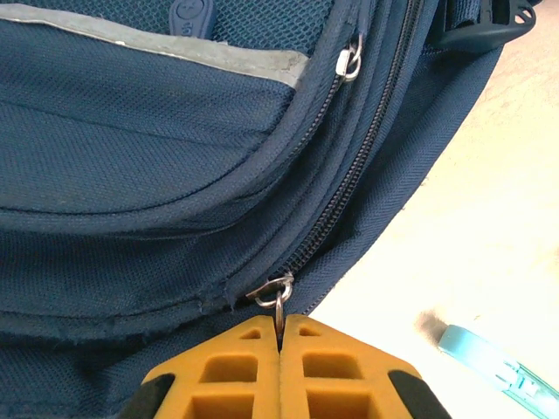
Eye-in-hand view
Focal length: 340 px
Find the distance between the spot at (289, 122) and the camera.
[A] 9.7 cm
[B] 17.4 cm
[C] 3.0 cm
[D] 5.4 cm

A

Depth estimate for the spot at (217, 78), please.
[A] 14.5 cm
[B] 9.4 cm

B

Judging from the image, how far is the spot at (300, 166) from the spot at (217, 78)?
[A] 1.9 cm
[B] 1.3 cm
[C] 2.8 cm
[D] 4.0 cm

D

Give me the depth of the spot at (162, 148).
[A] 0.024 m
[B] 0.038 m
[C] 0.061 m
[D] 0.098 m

D

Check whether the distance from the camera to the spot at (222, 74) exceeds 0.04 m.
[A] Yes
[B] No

A

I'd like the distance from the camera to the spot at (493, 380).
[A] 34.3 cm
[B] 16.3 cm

B

